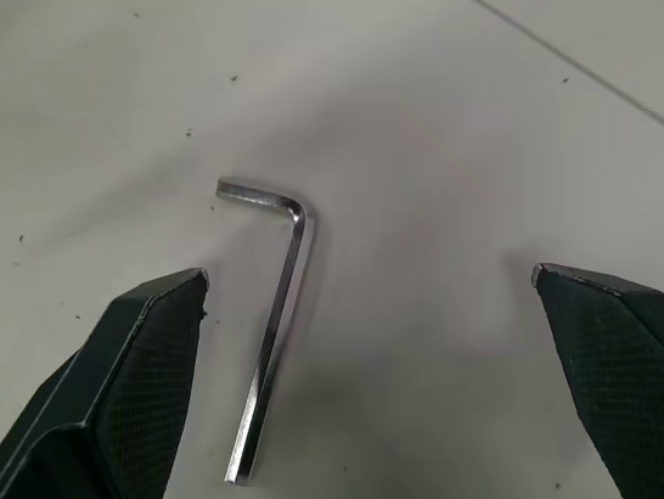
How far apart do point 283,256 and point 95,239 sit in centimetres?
5.1

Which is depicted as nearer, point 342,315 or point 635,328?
point 635,328

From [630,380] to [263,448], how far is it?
7.0cm

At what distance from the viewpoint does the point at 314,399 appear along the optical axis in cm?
10.6

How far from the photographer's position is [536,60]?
14.9 centimetres

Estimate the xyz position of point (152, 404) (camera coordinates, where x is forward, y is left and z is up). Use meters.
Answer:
(0.070, 0.027, -0.023)

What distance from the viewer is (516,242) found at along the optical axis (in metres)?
0.121

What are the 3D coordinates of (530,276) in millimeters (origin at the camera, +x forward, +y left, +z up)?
(117, -48, -7)

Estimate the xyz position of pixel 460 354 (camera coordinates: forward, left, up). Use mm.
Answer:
(109, -29, -24)

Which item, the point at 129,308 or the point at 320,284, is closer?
the point at 129,308

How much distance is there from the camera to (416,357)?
4.32 inches

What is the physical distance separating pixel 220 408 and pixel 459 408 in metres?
0.052

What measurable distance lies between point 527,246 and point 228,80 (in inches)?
3.83

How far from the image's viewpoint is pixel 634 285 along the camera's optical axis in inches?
3.16

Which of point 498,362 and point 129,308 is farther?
point 498,362

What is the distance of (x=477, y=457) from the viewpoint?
3.84 inches

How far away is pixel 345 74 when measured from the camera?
5.68 inches

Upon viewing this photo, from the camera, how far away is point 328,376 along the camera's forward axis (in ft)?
0.354

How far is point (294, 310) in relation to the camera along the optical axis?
4.49 inches

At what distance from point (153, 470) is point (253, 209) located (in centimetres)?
7.1
